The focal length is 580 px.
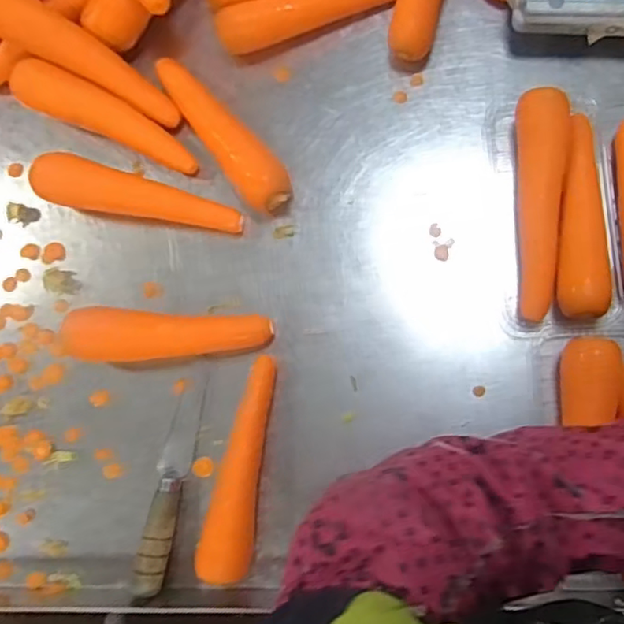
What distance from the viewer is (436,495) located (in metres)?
0.326

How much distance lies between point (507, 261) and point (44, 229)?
45.1 cm

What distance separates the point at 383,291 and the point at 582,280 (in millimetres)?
184

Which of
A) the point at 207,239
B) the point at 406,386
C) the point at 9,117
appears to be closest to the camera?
the point at 406,386

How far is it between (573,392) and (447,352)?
0.120m

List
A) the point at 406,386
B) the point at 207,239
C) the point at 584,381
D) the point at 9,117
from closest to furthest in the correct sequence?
the point at 584,381
the point at 406,386
the point at 207,239
the point at 9,117

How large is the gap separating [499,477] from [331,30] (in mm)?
490

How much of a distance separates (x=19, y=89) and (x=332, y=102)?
11.72 inches

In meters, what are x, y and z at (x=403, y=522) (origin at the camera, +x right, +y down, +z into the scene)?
(0.049, 0.108, 0.298)

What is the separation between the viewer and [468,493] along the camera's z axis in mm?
325

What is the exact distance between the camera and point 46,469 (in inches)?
23.21

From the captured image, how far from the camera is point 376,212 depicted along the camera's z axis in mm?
561

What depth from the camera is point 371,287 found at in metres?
0.552

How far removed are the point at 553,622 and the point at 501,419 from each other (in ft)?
0.724

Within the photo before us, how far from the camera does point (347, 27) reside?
0.598 meters

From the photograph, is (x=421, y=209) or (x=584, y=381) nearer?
(x=584, y=381)

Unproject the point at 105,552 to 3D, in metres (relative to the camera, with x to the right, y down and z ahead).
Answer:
(-0.170, 0.207, 0.557)

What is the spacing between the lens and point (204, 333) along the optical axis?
0.542m

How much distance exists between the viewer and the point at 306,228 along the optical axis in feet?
1.874

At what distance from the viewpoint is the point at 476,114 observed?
0.549 meters

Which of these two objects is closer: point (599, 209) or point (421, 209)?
point (599, 209)

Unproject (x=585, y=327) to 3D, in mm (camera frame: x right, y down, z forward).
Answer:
(251, 15, 492)
